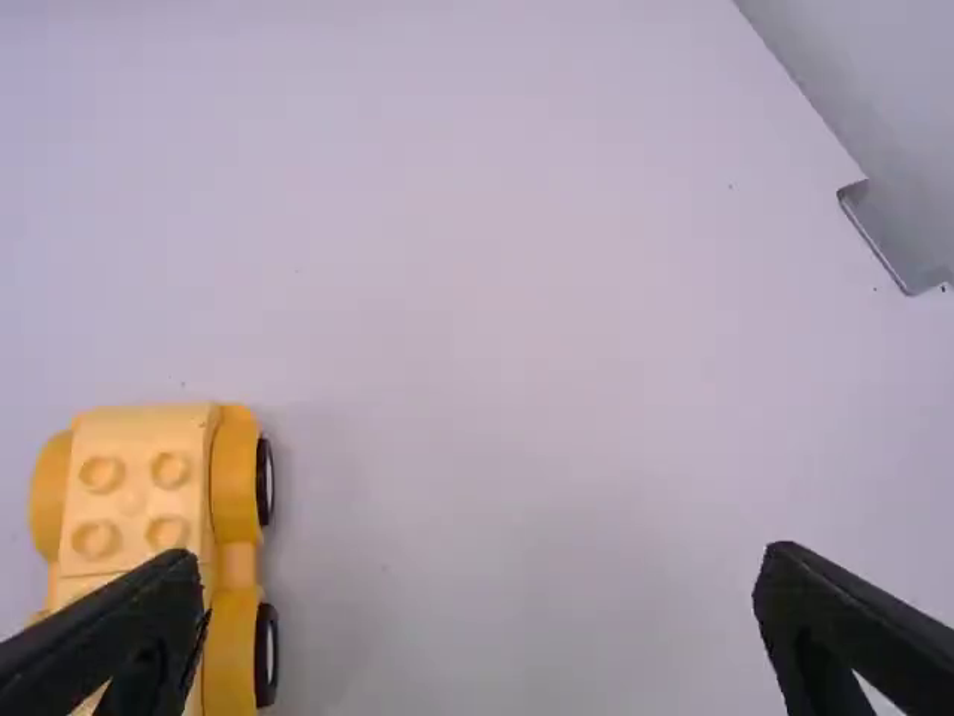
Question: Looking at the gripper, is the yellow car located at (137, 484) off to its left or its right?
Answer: left

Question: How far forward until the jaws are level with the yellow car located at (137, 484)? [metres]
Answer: roughly 0.05m

